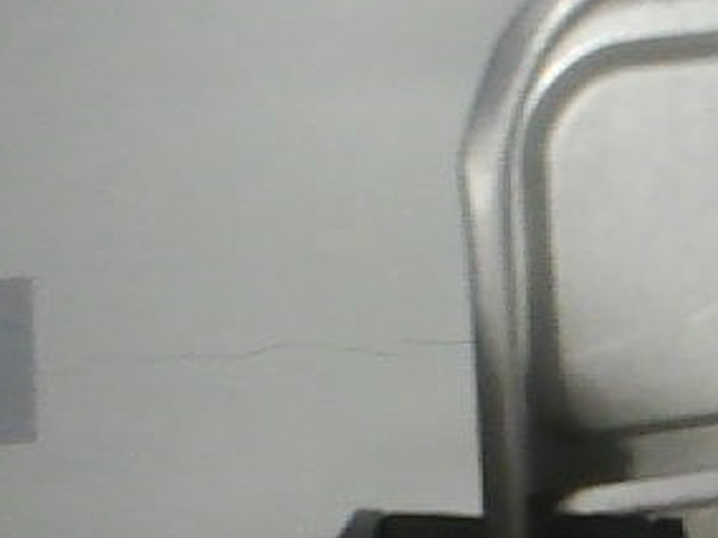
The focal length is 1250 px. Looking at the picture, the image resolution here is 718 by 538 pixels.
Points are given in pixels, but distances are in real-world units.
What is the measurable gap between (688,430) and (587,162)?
32mm

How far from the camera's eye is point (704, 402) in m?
0.134

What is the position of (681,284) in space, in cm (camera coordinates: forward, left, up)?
(13.3, -3.5, -0.2)

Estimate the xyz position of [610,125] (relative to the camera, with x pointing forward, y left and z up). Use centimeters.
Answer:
(13.1, -2.6, 1.5)

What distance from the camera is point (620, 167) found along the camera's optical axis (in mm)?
131

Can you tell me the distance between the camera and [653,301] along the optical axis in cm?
13.2

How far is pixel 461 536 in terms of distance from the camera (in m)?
0.113

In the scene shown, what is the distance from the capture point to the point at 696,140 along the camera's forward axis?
13.2 centimetres

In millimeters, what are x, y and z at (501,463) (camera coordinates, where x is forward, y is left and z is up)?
(117, -13, -18)

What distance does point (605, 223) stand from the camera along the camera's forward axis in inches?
5.15

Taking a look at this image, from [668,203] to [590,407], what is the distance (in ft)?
0.077

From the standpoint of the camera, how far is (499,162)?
0.400 ft

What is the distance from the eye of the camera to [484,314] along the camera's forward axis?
120 mm

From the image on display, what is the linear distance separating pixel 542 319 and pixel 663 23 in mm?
33

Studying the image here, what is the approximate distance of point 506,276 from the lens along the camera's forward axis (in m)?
0.121
